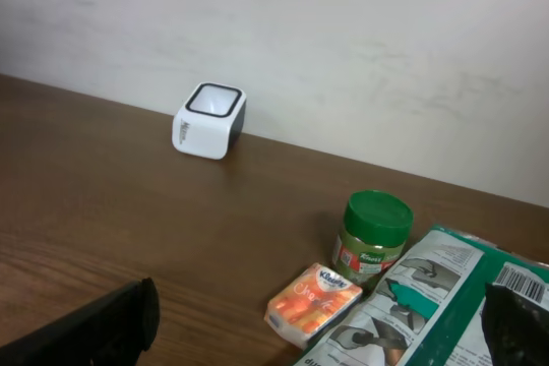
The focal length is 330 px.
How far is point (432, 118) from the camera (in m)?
0.57
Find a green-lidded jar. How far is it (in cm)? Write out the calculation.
Position in the image: (378, 218)
Edge pixels: (342, 228), (403, 248)
Apparent size = sqrt((403 - 342)^2 + (248 - 228)^2) = 64 px
Real size ≈ 6.1 cm
Depth = focal length * real size / apparent size = 330 * 6.1 / 64 = 31.5 cm
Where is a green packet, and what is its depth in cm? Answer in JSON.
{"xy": [412, 325], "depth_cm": 25.0}
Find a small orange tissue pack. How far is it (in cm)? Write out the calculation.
Position in the image: (321, 294)
Edge pixels: (278, 332), (340, 275)
Apparent size = sqrt((340 - 278)^2 + (332 - 275)^2) = 84 px
Real size ≈ 7.8 cm
Depth = focal length * real size / apparent size = 330 * 7.8 / 84 = 30.6 cm
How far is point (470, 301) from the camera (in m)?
0.28
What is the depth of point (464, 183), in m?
0.62
